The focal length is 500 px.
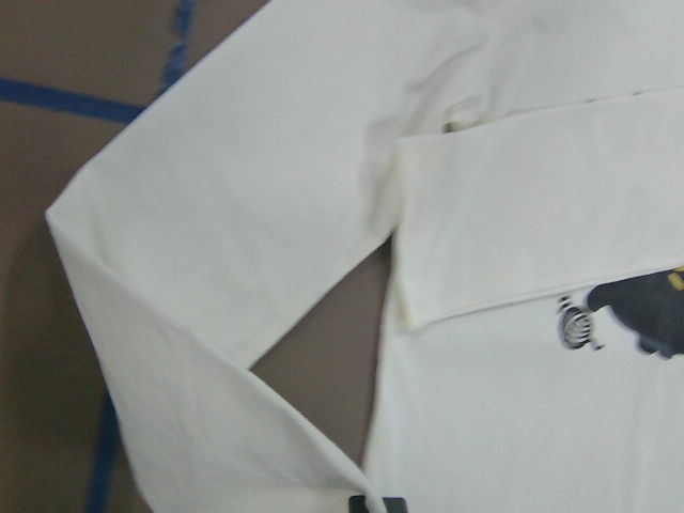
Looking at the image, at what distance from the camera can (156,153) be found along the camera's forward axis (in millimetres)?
255

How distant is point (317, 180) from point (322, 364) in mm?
109

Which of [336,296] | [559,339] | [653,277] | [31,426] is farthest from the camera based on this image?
[653,277]

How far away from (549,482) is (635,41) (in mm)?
346

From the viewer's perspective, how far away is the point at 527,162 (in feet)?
1.134

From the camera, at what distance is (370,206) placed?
0.301 metres

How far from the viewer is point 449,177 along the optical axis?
319 mm

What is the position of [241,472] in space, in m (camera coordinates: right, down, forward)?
(-0.038, 0.081, 0.188)

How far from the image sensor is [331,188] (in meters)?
0.293

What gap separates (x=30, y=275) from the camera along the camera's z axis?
23.6 centimetres

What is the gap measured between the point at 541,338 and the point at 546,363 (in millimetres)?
20

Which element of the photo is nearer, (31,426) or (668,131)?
(31,426)

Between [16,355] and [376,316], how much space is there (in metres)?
0.191

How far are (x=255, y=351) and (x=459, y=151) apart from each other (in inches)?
7.02

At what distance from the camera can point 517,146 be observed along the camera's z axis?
0.342 metres

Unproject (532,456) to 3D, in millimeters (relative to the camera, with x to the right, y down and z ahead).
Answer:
(138, 143, 360)

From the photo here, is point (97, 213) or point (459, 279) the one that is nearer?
point (97, 213)

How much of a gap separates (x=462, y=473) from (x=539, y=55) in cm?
29.6

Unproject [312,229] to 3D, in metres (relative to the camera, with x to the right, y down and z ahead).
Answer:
(-0.017, -0.018, 0.288)

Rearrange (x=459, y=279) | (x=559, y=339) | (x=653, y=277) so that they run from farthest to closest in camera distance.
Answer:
(x=653, y=277)
(x=559, y=339)
(x=459, y=279)

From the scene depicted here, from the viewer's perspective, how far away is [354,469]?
0.577 ft

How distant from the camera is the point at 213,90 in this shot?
26.7 cm
